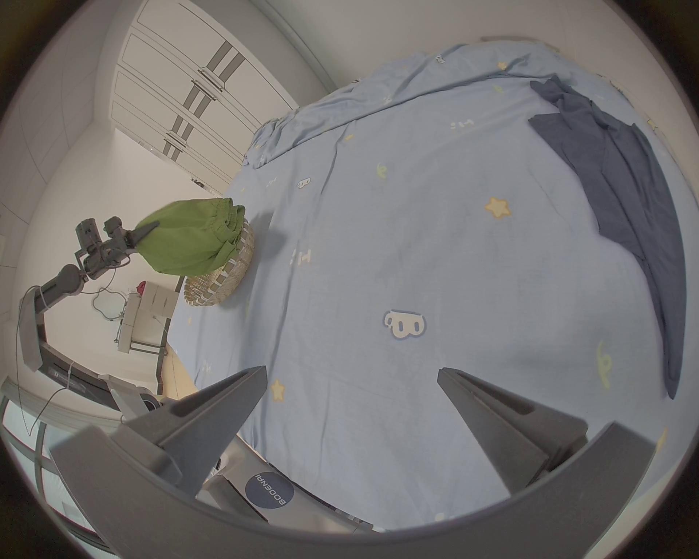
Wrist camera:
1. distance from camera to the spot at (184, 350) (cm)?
52.4 cm
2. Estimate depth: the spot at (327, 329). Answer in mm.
270 mm
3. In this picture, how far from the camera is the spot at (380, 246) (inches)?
10.8 in
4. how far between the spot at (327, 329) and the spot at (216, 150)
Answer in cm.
193.2 cm
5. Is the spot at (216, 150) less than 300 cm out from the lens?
yes
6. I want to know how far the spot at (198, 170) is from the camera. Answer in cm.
147.8 cm
